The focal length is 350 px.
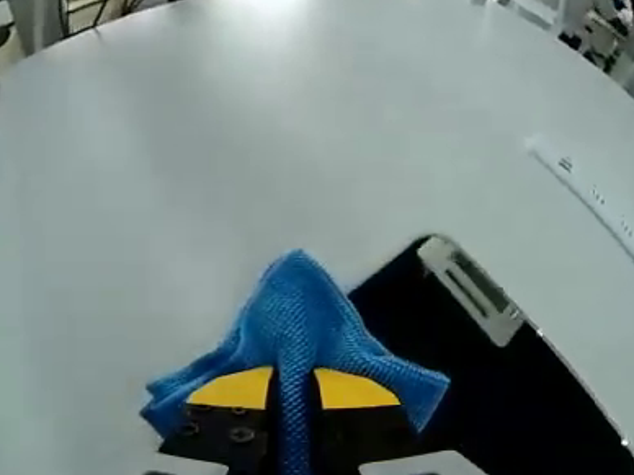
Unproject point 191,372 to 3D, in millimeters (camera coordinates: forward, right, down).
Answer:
(114, -44, 51)

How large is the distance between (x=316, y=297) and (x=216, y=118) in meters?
0.17

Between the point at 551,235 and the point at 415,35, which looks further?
the point at 415,35

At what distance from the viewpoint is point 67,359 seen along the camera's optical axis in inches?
4.90

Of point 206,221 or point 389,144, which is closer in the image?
point 206,221

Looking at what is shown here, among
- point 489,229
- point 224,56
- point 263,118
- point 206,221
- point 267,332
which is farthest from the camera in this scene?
point 224,56

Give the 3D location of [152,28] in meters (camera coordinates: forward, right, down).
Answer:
(0.322, -0.190, -0.251)

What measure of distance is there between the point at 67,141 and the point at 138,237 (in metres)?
0.12

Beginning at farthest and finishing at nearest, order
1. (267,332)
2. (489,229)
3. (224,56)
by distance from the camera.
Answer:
(224,56)
(489,229)
(267,332)

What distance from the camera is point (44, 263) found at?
148 mm

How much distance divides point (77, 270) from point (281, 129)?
160 mm

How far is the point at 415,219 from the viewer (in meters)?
0.20

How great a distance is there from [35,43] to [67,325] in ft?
6.57

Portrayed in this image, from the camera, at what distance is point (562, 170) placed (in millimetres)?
257

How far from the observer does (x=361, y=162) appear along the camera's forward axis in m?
0.22

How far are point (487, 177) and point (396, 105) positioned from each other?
96 millimetres

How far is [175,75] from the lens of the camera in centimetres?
26.1

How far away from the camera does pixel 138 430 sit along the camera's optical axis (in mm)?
116

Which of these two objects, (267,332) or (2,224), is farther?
(2,224)

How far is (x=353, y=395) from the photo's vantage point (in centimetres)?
9.4

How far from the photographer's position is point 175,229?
175 millimetres

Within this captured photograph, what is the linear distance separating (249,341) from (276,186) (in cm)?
10.5

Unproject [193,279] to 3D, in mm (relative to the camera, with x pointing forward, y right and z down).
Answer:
(160, -60, 21)
